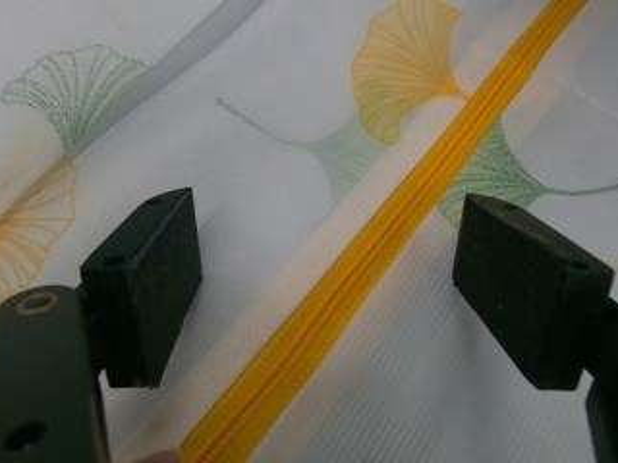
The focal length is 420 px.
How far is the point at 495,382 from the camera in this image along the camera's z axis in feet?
0.332

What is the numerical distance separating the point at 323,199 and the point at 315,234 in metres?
0.010

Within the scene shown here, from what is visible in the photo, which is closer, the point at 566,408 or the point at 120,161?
the point at 566,408

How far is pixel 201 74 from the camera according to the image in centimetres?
12.3

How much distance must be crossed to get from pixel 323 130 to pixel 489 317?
0.066m

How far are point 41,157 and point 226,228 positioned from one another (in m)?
0.056

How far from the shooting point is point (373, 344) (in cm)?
10.4

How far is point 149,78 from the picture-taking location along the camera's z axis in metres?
0.122

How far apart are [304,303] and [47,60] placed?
0.103m

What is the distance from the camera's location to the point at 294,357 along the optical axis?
0.335 ft

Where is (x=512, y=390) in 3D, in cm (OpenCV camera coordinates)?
(4.8, 3.8, 10.0)

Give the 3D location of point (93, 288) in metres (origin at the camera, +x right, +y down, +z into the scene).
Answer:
(-0.035, 0.009, 0.066)

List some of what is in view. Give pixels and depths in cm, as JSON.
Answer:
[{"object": "cloth", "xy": [296, 124], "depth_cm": 12.0}, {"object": "zipper", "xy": [354, 269], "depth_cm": 10.9}]

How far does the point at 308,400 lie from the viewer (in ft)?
0.327

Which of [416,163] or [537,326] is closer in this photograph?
[537,326]

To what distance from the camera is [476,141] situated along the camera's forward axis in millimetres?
125

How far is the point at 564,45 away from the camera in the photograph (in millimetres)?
138
